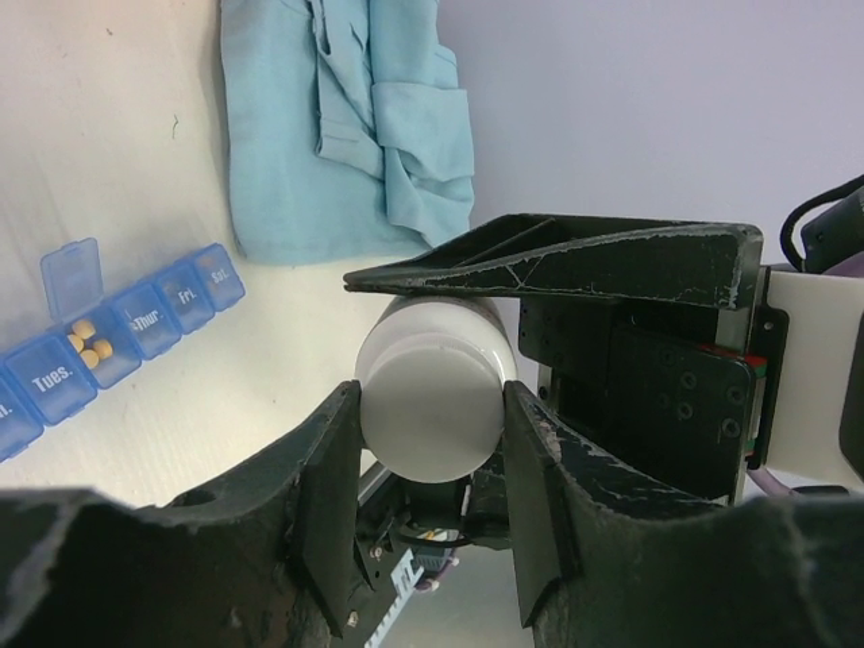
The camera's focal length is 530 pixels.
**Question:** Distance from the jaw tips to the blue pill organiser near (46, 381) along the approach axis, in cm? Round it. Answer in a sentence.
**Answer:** The along-axis distance from the fingertips to the blue pill organiser near (46, 381) works out to 5 centimetres.

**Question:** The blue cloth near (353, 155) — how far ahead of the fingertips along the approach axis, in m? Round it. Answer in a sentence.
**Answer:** Depth-wise, along the approach, the blue cloth near (353, 155) lies in front of the fingers by 0.35 metres.

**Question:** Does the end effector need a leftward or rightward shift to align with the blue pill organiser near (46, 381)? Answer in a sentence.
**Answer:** With the gripper as reference, the blue pill organiser near (46, 381) sits to the left.

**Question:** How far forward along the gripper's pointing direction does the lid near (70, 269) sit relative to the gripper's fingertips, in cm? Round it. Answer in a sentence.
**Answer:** The approach depth from the fingertips to the lid near (70, 269) is about 9 centimetres.

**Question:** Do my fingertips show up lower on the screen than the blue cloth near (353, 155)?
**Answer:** Yes.

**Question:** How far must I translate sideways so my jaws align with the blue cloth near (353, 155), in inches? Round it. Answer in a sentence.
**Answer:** Lining my fingers up with the blue cloth near (353, 155) takes a sideways move of 3 inches left.

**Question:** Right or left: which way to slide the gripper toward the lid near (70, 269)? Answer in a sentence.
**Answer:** Aligning the TCP with the lid near (70, 269) requires a shift to the left.

